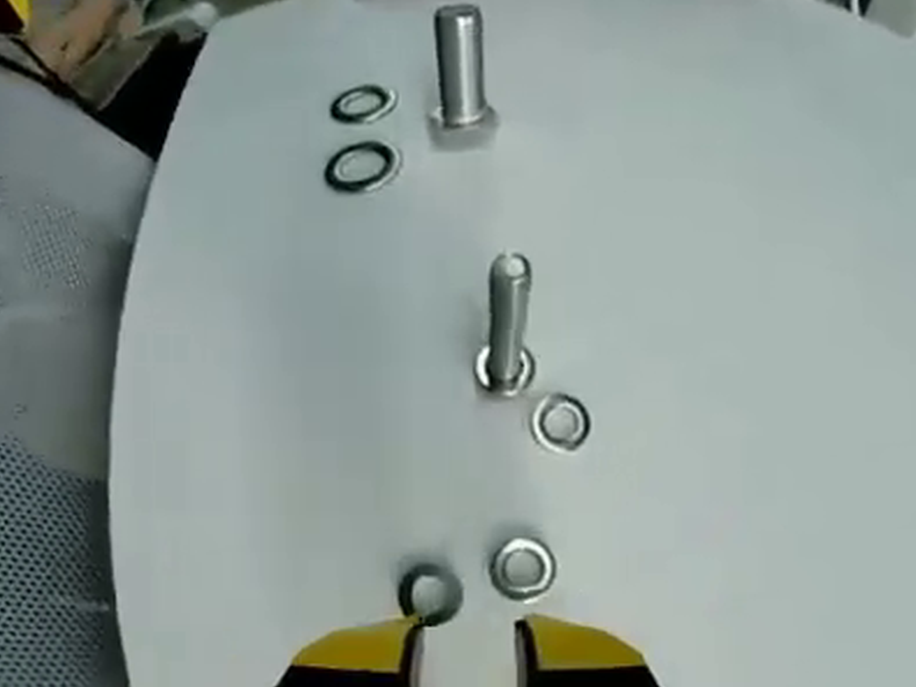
### What gripper opening do I need for the small silver washer at pixel x=518, y=548?
about 1.9 cm

### What depth does the camera see the small silver washer at pixel x=518, y=548 at?
about 14.1 cm

